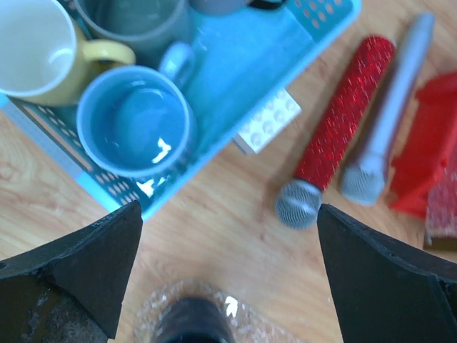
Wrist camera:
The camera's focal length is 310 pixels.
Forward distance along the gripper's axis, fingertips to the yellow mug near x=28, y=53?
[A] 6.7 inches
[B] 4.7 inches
A
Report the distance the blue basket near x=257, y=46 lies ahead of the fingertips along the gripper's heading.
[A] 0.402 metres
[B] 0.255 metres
B
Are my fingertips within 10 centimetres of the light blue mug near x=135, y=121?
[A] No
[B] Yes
A
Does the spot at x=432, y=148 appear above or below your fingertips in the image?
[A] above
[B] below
A
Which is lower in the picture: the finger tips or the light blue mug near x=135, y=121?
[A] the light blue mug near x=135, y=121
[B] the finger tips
B
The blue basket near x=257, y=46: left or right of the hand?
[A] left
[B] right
B
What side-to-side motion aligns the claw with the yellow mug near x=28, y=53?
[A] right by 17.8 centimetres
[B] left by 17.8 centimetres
B
